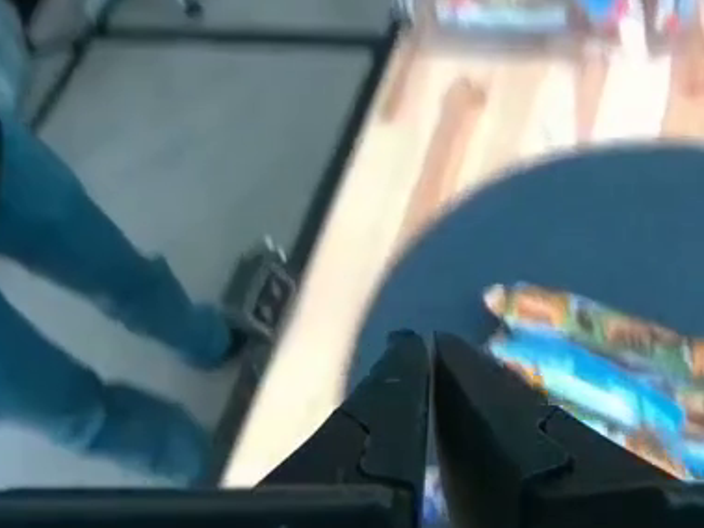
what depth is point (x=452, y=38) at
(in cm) 53.3 cm
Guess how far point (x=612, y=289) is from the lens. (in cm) 38.5 cm
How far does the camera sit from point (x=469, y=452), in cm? 7.9 cm
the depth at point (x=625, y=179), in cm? 41.7 cm
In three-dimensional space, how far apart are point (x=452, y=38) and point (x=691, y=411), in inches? 14.4 in
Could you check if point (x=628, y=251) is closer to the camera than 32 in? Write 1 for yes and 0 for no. 1
